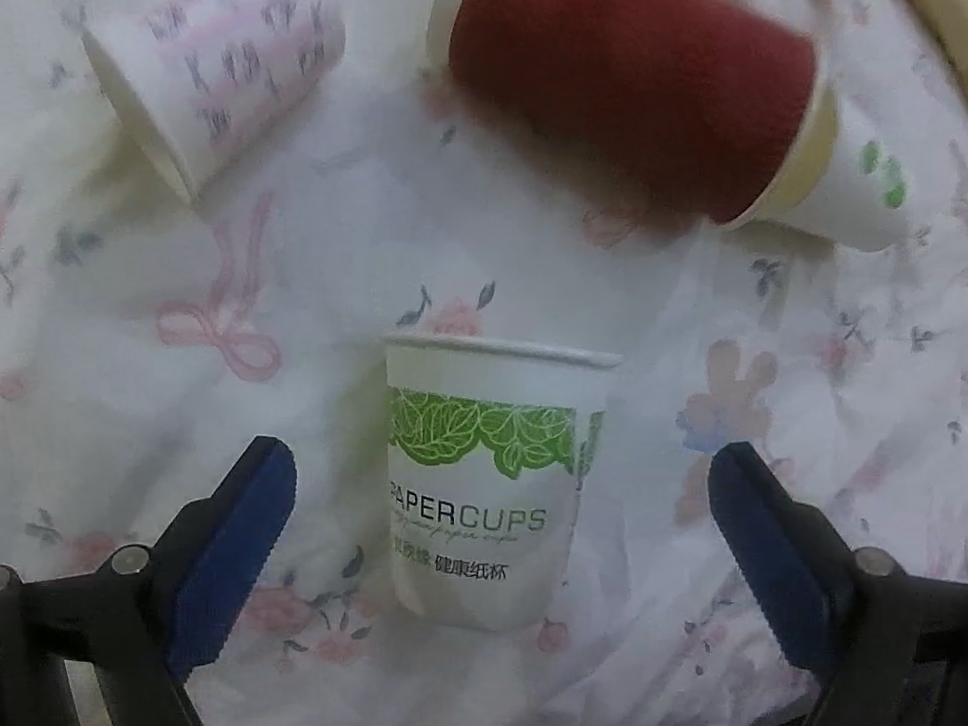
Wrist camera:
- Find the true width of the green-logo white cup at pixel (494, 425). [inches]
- 2.1 in
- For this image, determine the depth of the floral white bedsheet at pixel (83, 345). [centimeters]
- 14.9 cm
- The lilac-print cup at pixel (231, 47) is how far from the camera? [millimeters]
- 129 mm
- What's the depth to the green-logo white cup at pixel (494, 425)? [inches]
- 5.2 in
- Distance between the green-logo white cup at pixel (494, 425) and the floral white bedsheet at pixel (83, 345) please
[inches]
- 5.7 in
